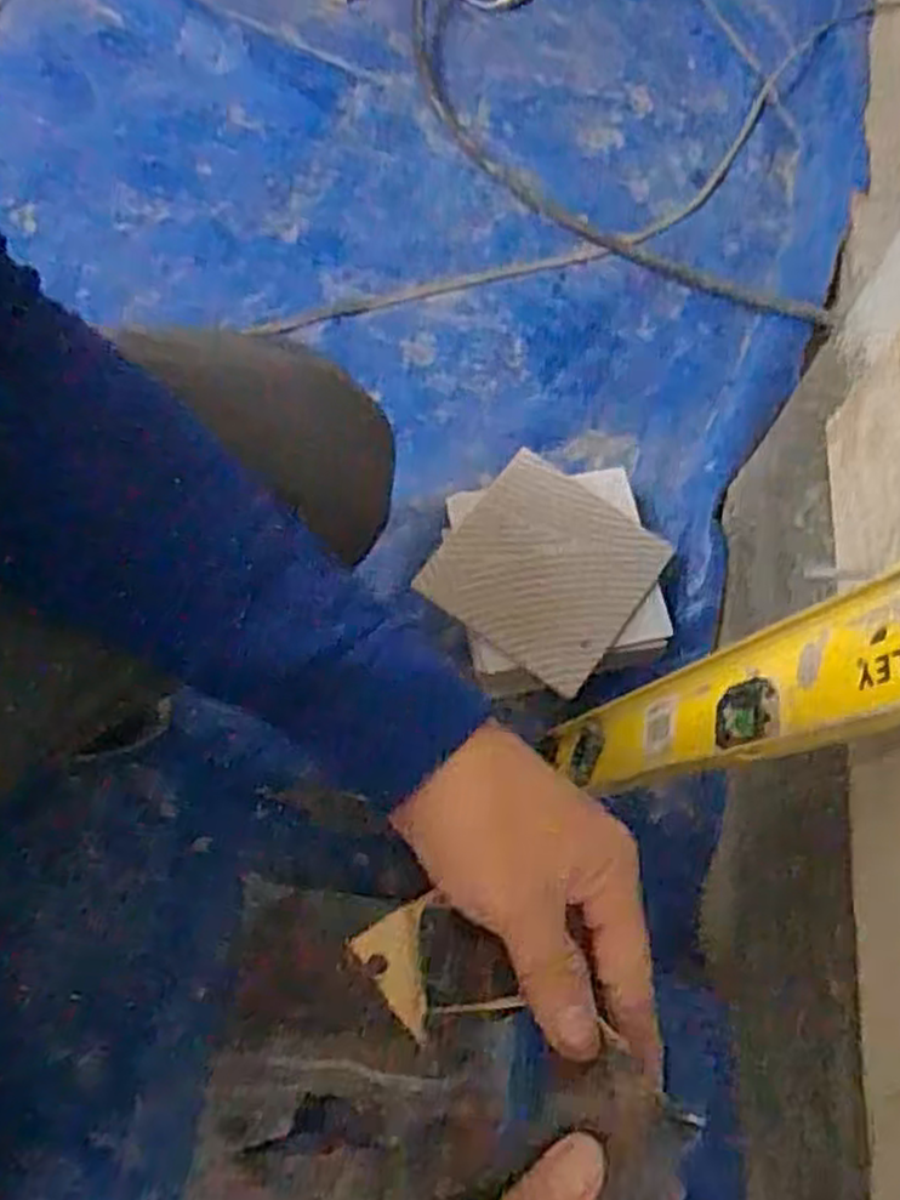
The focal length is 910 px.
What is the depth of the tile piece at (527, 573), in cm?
69.6
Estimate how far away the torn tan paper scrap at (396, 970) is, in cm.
31.6
